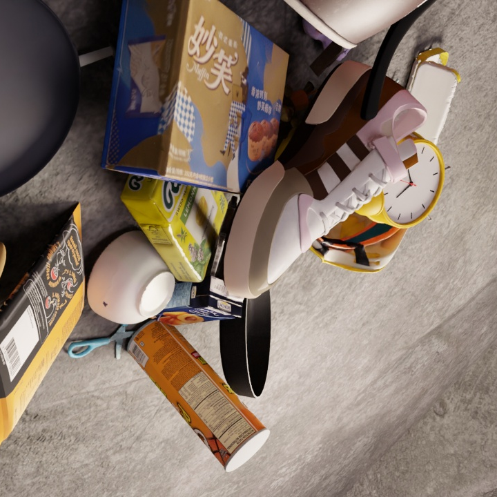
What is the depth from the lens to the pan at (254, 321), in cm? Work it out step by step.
Edge pixels: (234, 198), (233, 389)
True size across the view ≈ 26.4 cm
Apparent size = √((234 − 233)² + (389 − 198)²) = 191 px
Focal length ≈ 630 px
Depth = focal length × true size ÷ apparent size = 630 × 26.4 ÷ 191 = 87.1 cm
